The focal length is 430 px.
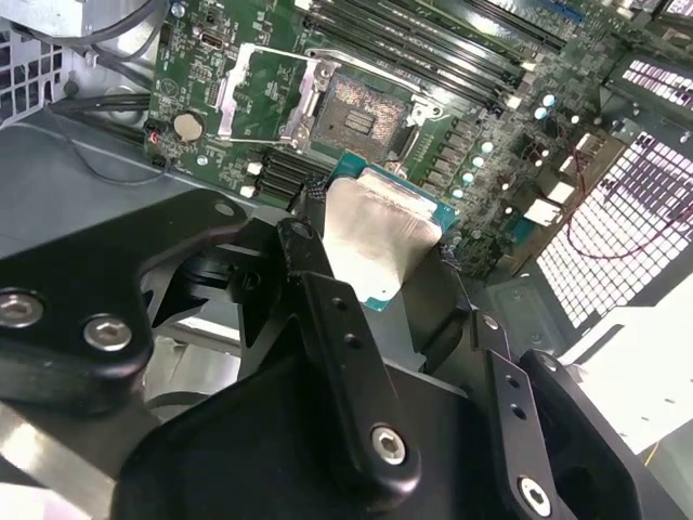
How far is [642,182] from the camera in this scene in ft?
0.846

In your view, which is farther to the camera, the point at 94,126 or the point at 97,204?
the point at 94,126

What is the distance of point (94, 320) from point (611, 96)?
0.337 meters

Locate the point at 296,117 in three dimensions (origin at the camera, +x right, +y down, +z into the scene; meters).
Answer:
(-0.034, -0.098, 0.299)

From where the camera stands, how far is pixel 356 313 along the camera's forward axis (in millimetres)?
88

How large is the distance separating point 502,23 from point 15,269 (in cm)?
29.2

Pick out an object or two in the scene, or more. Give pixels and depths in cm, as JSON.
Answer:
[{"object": "cpu cover", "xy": [230, 96], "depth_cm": 25.4}]

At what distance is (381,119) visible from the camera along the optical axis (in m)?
0.303

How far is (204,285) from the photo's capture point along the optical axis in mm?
101

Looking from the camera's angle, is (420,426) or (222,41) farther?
(222,41)

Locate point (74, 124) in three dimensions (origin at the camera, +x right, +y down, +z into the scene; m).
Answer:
(-0.206, -0.102, 0.324)

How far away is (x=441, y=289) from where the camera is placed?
136 millimetres

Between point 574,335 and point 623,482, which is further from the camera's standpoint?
point 574,335

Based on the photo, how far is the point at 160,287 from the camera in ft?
0.284

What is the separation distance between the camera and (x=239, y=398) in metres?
0.067

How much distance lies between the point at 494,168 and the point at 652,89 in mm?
107

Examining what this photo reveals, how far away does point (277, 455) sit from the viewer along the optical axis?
61 mm

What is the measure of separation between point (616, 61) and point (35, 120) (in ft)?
1.335
